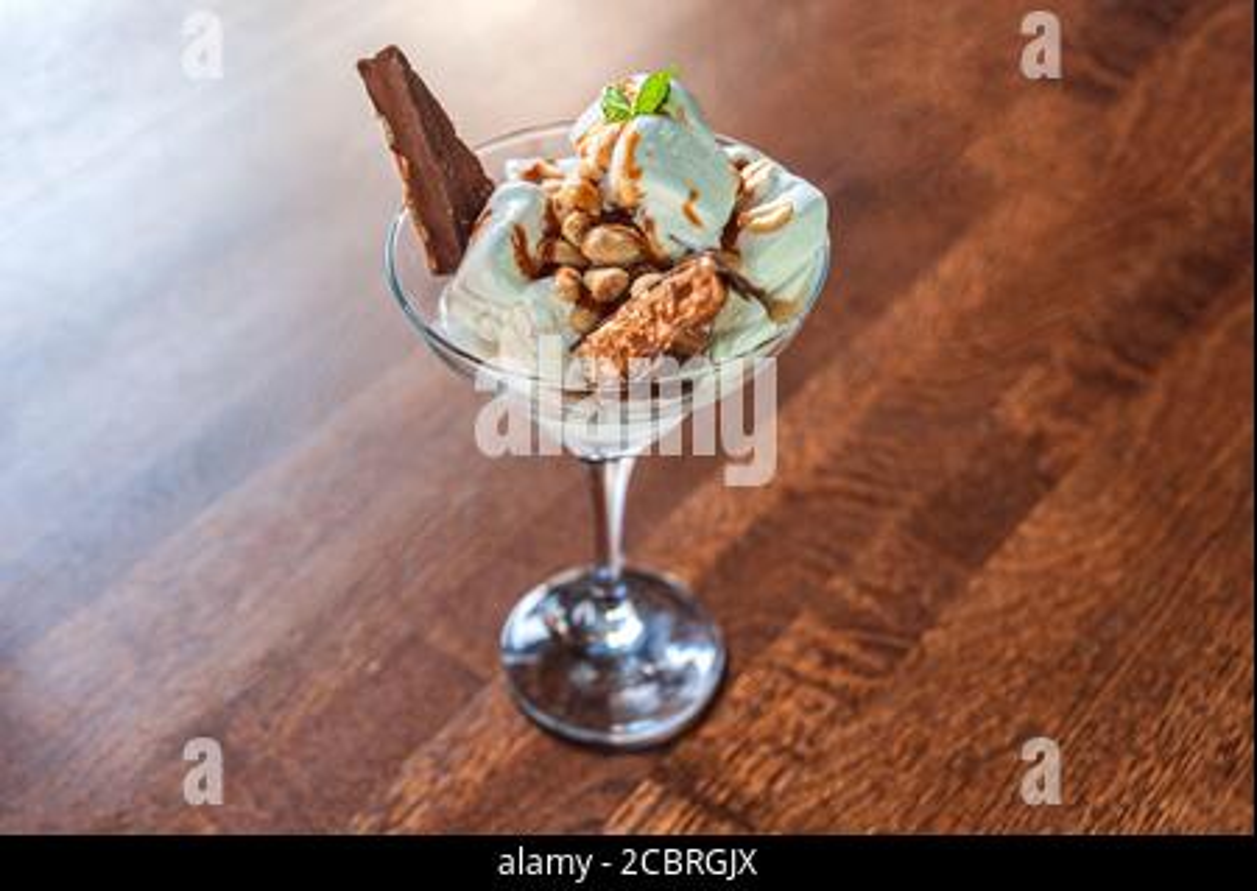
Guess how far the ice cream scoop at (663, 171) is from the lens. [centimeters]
About 63.1 cm
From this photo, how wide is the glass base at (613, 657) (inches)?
About 2.9 in
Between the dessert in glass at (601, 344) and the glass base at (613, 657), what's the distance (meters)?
About 0.290 m
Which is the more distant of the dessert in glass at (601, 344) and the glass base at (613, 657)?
The glass base
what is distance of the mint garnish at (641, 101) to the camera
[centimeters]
About 62.6 cm
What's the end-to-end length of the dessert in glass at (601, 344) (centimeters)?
About 15.7 cm
